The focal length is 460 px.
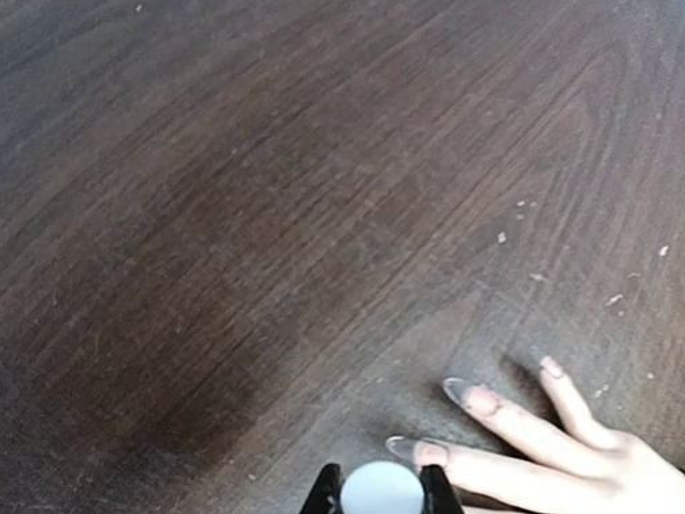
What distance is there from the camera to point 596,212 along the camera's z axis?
0.213 meters

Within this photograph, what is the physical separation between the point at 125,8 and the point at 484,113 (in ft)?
0.574

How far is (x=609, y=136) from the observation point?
0.232m

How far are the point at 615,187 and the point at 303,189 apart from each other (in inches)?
6.90

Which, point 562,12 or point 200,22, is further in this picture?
point 562,12

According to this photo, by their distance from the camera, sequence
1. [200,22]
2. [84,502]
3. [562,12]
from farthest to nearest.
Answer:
[562,12] → [200,22] → [84,502]

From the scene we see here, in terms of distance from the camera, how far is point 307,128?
0.178 m

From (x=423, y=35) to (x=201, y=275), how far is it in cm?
15.6

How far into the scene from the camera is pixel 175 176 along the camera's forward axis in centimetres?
15.8

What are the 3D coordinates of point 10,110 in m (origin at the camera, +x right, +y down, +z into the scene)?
(-0.134, -0.057, 0.144)

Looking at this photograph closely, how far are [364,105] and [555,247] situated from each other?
0.110 m

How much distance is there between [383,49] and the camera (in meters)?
0.198

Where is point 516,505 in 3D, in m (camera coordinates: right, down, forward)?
(0.063, 0.092, 0.143)

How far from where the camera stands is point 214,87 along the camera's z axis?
0.560 ft

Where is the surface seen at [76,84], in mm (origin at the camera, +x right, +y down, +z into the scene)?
(-108, -68, 154)

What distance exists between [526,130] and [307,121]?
0.112 meters

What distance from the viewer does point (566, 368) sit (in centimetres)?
18.6

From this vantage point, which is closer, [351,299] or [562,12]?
[351,299]

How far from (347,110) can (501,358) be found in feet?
0.398

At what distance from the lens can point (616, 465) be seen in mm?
155

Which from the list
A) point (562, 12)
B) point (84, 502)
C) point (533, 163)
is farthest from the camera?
point (562, 12)

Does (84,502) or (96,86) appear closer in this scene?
(84,502)

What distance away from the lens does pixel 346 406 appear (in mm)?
157
